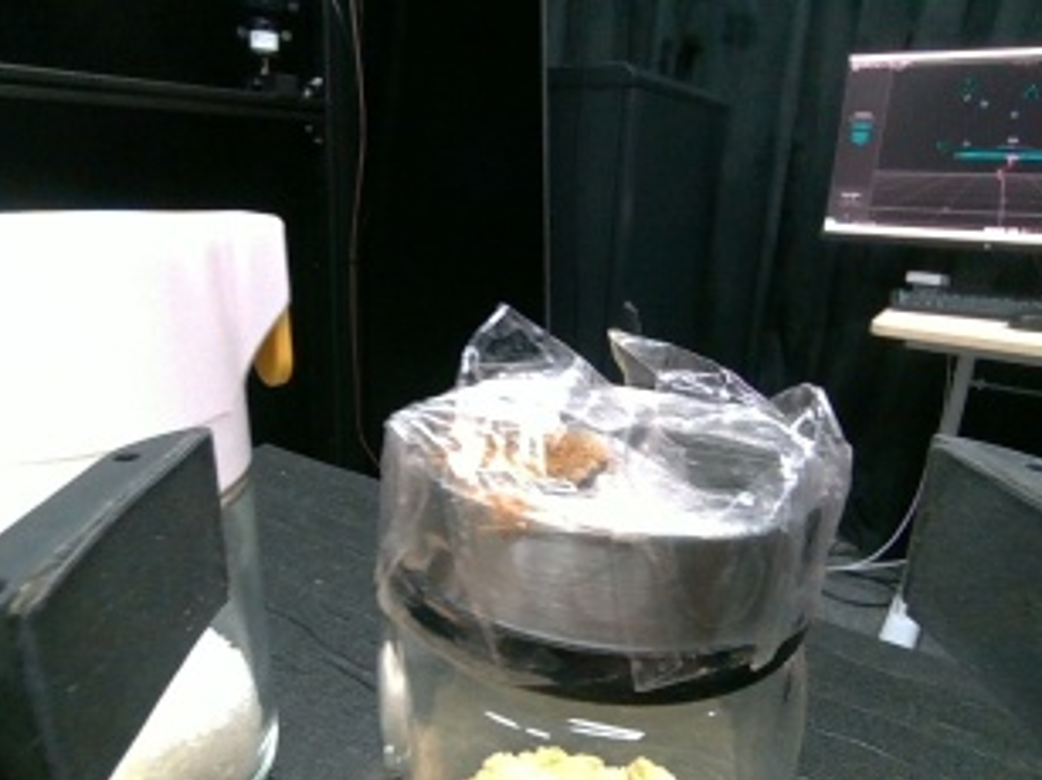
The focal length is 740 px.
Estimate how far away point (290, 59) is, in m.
1.26
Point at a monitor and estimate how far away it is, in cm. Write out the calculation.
Position in the image: (1023, 144)
Opposite edges: (1015, 246), (1026, 50)
Size in the image = √((1026 - 1015)² + (246 - 50)²) = 196 px
Physical size ≈ 35.3 cm
Depth = focal length × physical size / size in the image = 740 × 35.3 / 196 = 133.3 cm
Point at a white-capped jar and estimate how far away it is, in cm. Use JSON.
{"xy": [66, 391], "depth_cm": 11.2}
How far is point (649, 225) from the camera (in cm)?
152.6
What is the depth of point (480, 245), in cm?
136.2
